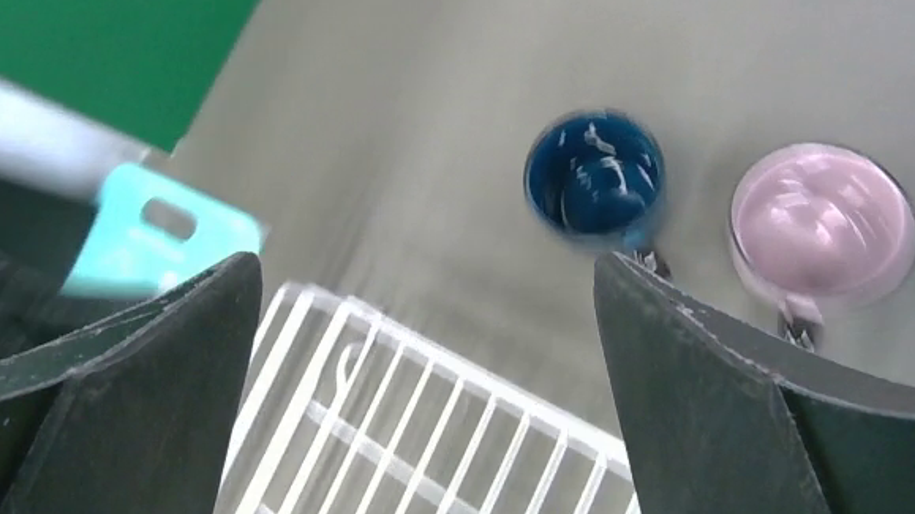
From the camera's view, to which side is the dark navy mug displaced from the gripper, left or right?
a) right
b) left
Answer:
a) right
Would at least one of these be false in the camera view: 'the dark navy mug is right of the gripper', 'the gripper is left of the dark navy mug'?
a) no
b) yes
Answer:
a) no
